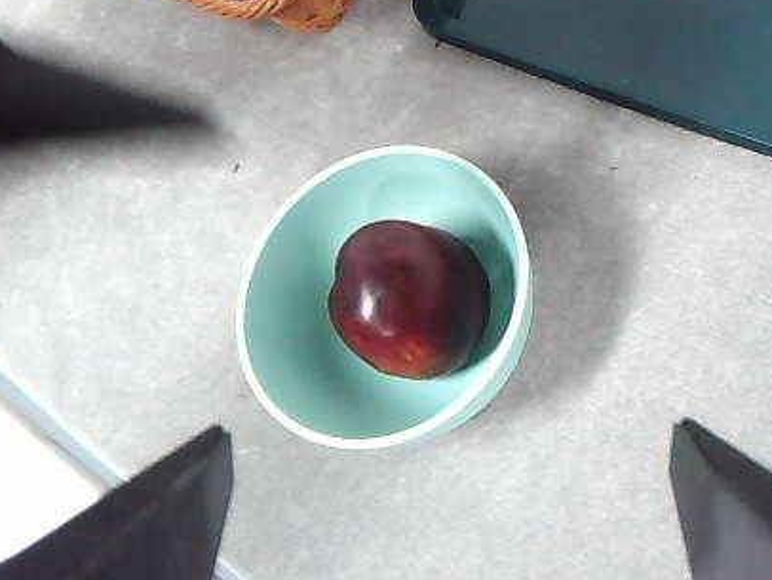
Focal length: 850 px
Measured sideways from the fingers, the position of the bowl at 286,333 is 7 cm left.
The distance from the fingertips to the plum at 407,297 is 19 cm.
The axial distance from the jaws to the bowl at 286,333 is 21 cm.
